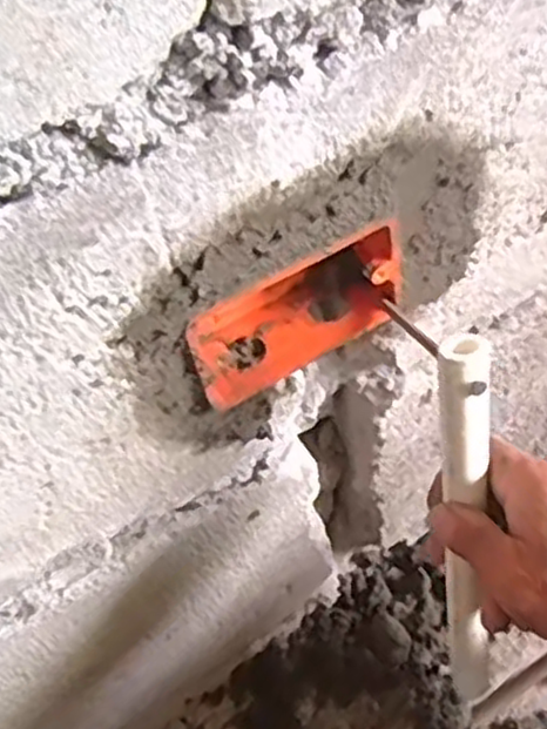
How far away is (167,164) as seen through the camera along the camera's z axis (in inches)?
11.51

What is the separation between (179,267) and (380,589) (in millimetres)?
388

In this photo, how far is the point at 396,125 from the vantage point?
1.099ft

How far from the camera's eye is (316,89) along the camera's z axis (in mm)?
303

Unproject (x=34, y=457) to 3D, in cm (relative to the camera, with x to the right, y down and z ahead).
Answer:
(-9.6, 3.8, 35.6)

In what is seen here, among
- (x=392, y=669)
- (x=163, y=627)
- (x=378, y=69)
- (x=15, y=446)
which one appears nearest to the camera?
(x=378, y=69)

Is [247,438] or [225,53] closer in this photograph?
[225,53]

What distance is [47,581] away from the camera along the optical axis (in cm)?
42.4

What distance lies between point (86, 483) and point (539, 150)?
0.258 meters

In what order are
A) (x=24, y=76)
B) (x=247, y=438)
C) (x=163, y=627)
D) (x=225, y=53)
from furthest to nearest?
1. (x=163, y=627)
2. (x=247, y=438)
3. (x=225, y=53)
4. (x=24, y=76)

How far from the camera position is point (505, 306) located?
0.482 metres

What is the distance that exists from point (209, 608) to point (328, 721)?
0.137 metres

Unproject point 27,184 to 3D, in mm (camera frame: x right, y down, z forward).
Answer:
(-74, -54, 270)

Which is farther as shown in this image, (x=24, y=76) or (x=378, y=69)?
(x=378, y=69)

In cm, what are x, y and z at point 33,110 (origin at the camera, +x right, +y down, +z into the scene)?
(-6.7, -7.2, 25.2)

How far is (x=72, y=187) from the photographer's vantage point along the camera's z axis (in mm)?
279

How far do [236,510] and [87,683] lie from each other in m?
0.149

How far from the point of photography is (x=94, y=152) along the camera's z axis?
27.6cm

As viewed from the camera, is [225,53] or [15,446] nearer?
[225,53]

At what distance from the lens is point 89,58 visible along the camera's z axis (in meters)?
0.250

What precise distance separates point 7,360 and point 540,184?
0.860 ft

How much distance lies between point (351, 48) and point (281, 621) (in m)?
0.428

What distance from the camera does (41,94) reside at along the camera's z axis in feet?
0.820
